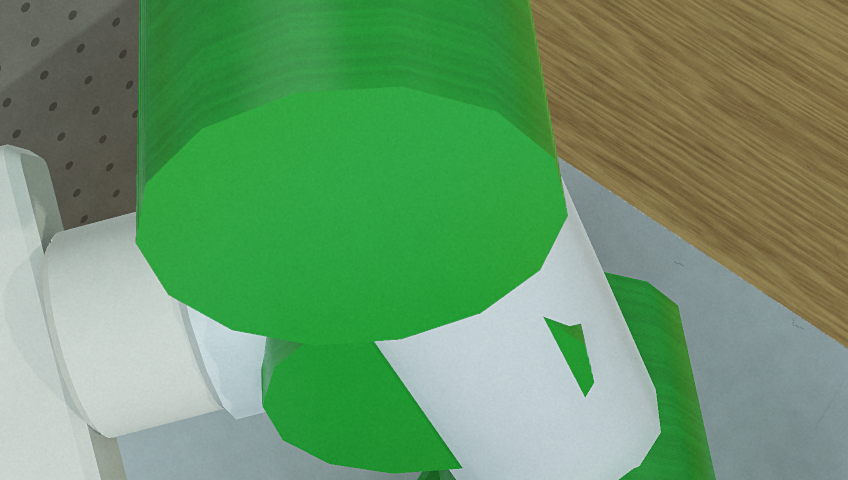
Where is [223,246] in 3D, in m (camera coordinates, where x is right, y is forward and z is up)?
(-0.048, 0.388, -0.002)

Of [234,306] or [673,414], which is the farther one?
[673,414]

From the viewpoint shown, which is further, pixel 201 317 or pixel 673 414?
pixel 673 414

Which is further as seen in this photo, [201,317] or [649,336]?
[649,336]

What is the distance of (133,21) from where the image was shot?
105.2 centimetres

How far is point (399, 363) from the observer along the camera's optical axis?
47.9cm

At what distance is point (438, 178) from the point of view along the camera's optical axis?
37.4cm

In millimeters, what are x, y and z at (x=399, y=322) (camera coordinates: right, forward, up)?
(-6, 422, -21)

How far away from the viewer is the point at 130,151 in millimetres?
1131

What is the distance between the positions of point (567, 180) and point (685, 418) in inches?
9.89

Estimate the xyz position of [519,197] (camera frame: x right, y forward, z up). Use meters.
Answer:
(0.022, 0.383, 0.010)

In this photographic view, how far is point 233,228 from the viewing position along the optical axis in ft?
1.256

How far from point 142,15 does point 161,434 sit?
0.355m

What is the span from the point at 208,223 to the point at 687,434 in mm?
262

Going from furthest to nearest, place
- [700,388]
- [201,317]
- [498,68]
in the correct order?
[700,388] > [201,317] > [498,68]

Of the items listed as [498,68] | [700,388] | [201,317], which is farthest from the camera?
[700,388]

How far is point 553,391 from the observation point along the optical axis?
1.637ft

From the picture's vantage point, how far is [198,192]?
371 millimetres

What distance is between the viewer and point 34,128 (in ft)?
3.392

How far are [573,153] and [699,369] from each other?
94.4 cm

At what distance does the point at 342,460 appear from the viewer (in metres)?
0.532

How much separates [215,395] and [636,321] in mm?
168

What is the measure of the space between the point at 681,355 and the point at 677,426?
0.040 meters
